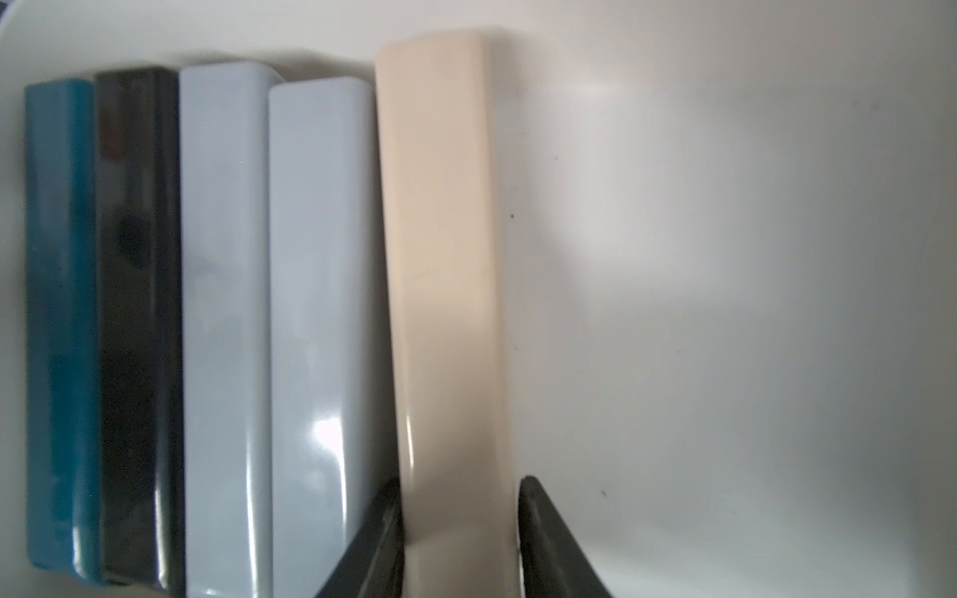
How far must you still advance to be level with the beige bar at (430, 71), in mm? 25 mm from the fingertips.
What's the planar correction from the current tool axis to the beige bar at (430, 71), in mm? The gripper should go 9 mm left and 97 mm up.
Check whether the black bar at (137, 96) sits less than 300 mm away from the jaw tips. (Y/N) Y
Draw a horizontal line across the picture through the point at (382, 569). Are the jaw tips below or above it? The jaw tips appear above the point at (382, 569) in the picture.
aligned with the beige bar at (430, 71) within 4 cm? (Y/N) N
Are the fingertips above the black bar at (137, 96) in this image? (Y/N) N.
